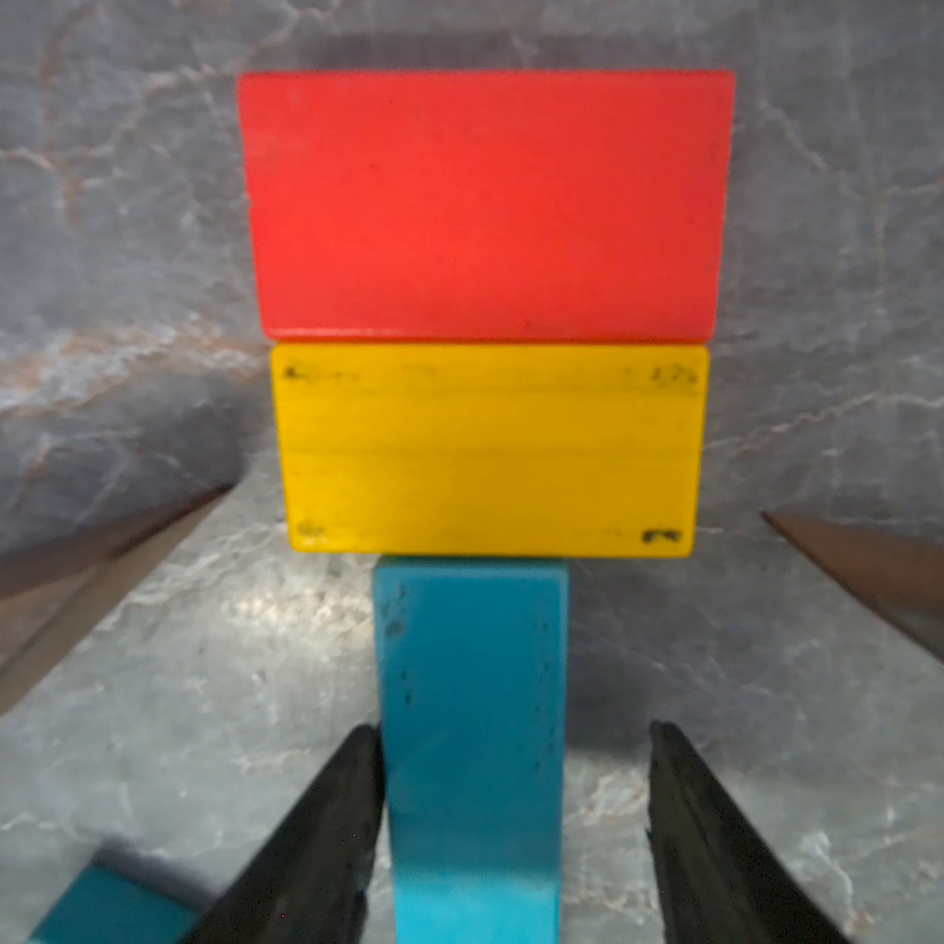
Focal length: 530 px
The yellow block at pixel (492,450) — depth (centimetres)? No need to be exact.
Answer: 7 centimetres
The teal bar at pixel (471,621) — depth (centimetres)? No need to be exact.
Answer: 8 centimetres
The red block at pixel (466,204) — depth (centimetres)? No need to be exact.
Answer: 7 centimetres
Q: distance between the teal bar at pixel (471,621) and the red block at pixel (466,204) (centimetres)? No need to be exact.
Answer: 5 centimetres
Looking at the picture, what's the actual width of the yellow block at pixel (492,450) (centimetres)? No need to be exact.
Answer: 3 centimetres
